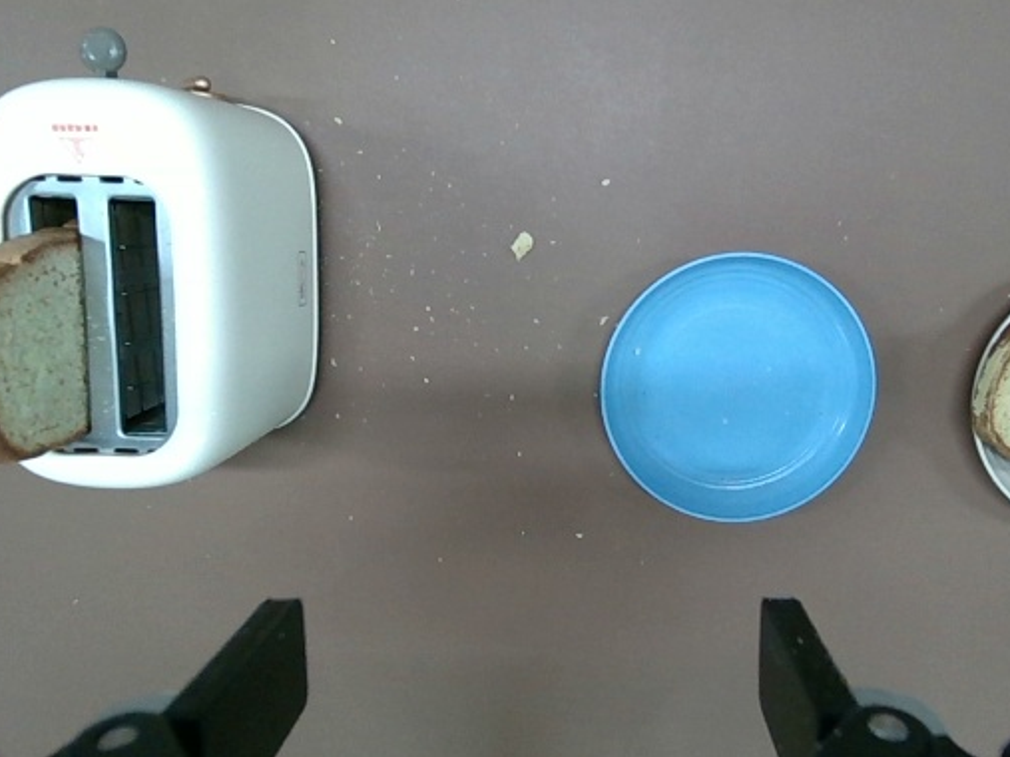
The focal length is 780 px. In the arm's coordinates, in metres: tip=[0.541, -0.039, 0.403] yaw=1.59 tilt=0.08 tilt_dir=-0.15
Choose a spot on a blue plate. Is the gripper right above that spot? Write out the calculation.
Blue plate: at (740, 363)
Where the gripper would land: (578, 314)
Offset right in the picture ≈ 0.118 m
Offset up in the picture ≈ -0.037 m
Picture right, in the arm's axes = (cos(yaw), sin(yaw)) = (cos(1.59), sin(1.59)) = (-0.019, 1.000)
Picture up, in the arm's axes = (-sin(yaw), cos(yaw)) = (-1.000, -0.019)
Move = offset right × picture right + offset up × picture up = 0.118 × (-0.019, 1.000) + (-0.037) × (-1.000, -0.019) = (0.035, 0.119) m
New position = tip + move = (0.541, -0.039) + (0.035, 0.119) = (0.576, 0.080) m
Length of the move = √(0.035² + 0.119²) = 0.124 m
Lined up (within 0.02 m)? 0.124 ≥ 0.02, so no
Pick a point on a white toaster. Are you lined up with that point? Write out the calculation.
White toaster: at (186, 186)
Where the gripper would land: (578, 314)
Offset right in the picture ≈ -0.199 m
Offset up in the picture ≈ 0.096 m
Picture right, in the arm's axes = (cos(yaw), sin(yaw)) = (cos(1.59), sin(1.59)) = (-0.019, 1.000)
Picture up, in the arm's axes = (-sin(yaw), cos(yaw)) = (-1.000, -0.019)
Move = offset right × picture right + offset up × picture up = -0.199 × (-0.019, 1.000) + 0.096 × (-1.000, -0.019) = (-0.092, -0.201) m
New position = tip + move = (0.541, -0.039) + (-0.092, -0.201) = (0.449, -0.240) m
Length of the move = √((-0.092)² + (-0.201)²) = 0.221 m
Lined up (within 0.02 m)? 0.221 ≥ 0.02, so no
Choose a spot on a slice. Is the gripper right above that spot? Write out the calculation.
Slice: at (12, 315)
Where the gripper would land: (578, 314)
Offset right in the picture ≈ -0.260 m
Offset up in the picture ≈ 0.036 m
Picture right, in the arm's axes = (cos(yaw), sin(yaw)) = (cos(1.59), sin(1.59)) = (-0.019, 1.000)
Picture up, in the arm's axes = (-sin(yaw), cos(yaw)) = (-1.000, -0.019)
Move = offset right × picture right + offset up × picture up = -0.260 × (-0.019, 1.000) + 0.036 × (-1.000, -0.019) = (-0.031, -0.261) m
New position = tip + move = (0.541, -0.039) + (-0.031, -0.261) = (0.510, -0.300) m
Length of the move = √((-0.031)² + (-0.261)²) = 0.263 m
Lined up (within 0.02 m)? 0.263 ≥ 0.02, so no
